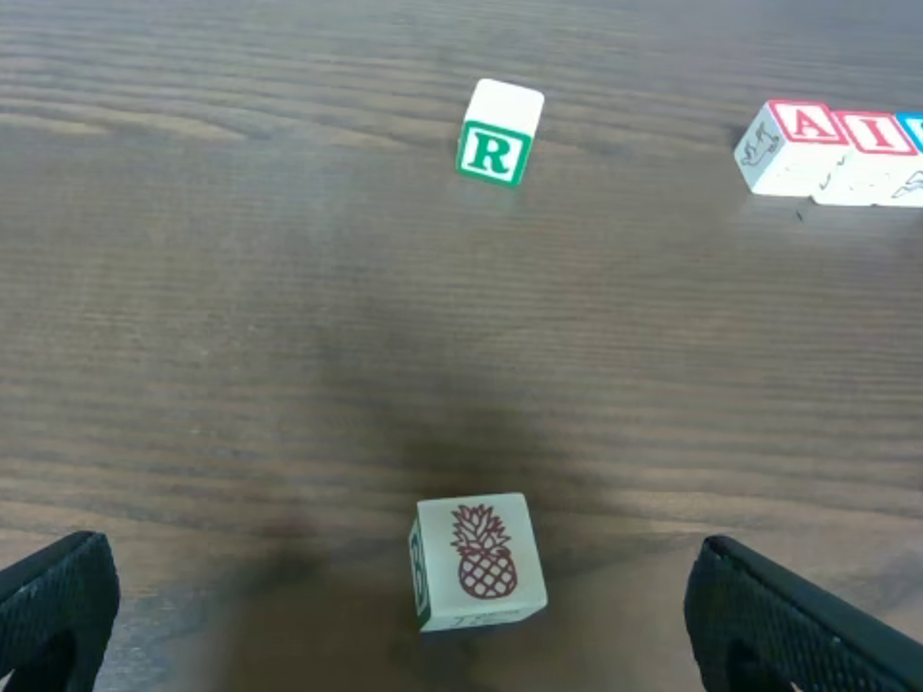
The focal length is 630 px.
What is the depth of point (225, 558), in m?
0.184
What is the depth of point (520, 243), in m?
0.260
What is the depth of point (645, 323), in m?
0.243
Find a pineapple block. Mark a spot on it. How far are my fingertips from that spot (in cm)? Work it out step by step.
Where the fingertips would meet: pixel (390, 568), depth ≈ 9.5 cm
Pineapple block: pixel (479, 585), depth ≈ 15.6 cm
Forward = object depth - fingertip depth = 15.6 - 9.5 = 6.1 cm
Right of the fingertips ≈ 2.2 cm
Down from the fingertips ≈ 2.6 cm
Straight-line distance = √(forward² + right² + down²) = √(6.1² + 2.2² + 2.6²) = 7.0 cm
